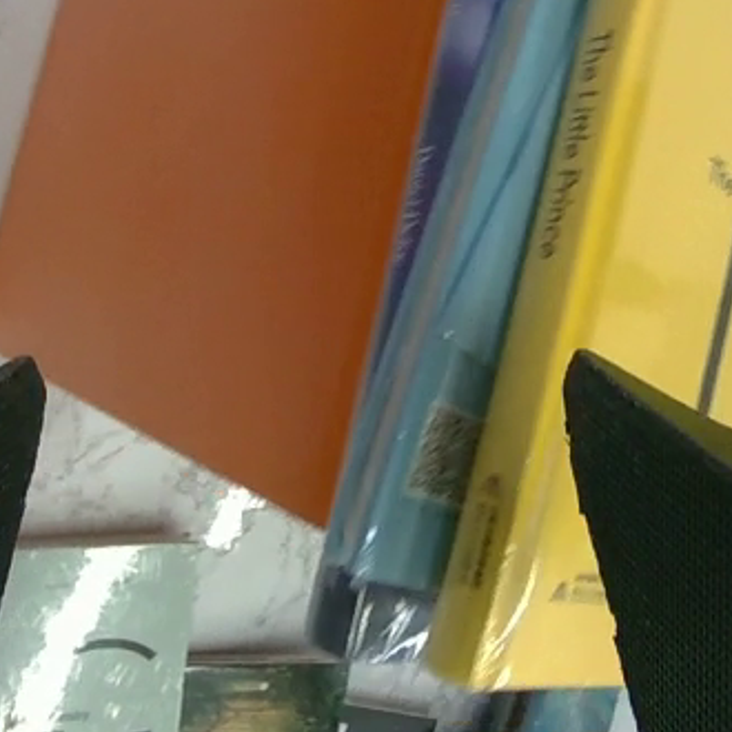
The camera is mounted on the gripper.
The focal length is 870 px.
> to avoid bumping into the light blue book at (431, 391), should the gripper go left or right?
left
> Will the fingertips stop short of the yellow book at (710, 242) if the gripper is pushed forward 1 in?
yes
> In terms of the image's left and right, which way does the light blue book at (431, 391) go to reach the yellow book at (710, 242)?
right
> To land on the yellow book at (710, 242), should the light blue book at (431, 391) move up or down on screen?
up
